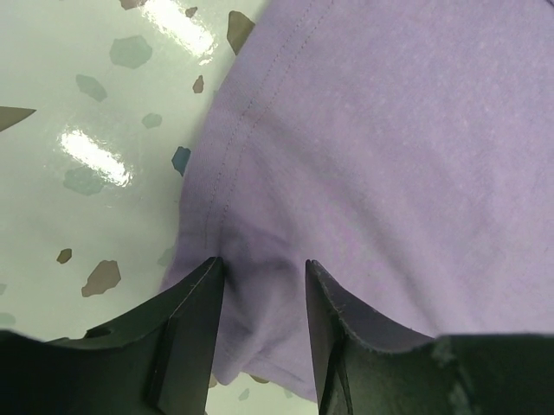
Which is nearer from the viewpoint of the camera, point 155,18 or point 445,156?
point 155,18

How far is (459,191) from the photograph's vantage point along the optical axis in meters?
0.18

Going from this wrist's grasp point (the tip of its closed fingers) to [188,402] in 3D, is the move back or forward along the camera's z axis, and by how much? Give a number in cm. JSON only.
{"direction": "back", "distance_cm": 6.0}

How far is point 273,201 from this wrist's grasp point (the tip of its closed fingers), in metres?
0.03

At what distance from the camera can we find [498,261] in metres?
0.20

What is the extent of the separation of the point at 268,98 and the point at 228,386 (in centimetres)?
14.7

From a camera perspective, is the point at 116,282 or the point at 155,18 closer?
the point at 155,18

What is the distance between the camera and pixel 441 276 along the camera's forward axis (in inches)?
7.49

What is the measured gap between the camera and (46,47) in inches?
4.67

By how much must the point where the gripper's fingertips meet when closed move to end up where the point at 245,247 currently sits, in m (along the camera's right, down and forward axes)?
(-0.009, -0.007, 0.007)

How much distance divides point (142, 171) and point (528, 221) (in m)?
0.21

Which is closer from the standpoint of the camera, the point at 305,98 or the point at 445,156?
the point at 305,98

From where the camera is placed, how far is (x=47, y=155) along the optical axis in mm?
128

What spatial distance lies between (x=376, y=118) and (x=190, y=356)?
0.13m

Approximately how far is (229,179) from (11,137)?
0.08 meters

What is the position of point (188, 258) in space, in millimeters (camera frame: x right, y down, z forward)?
(-42, 22, 151)

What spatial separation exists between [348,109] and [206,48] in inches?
2.57

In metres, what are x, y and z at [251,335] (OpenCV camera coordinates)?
(-0.016, 0.063, 0.168)

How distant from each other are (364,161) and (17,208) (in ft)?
0.48

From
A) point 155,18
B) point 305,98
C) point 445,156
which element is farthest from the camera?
point 445,156

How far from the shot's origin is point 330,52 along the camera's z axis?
0.14m

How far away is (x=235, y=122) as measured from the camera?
0.459ft

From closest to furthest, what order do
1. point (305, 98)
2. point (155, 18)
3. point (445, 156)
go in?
point (155, 18) < point (305, 98) < point (445, 156)

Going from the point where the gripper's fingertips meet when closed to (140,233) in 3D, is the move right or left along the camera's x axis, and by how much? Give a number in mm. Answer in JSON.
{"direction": "left", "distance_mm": 53}

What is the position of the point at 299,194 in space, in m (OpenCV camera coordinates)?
(0.008, -0.007, 0.156)

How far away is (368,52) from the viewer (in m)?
0.15

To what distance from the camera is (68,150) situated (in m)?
0.13
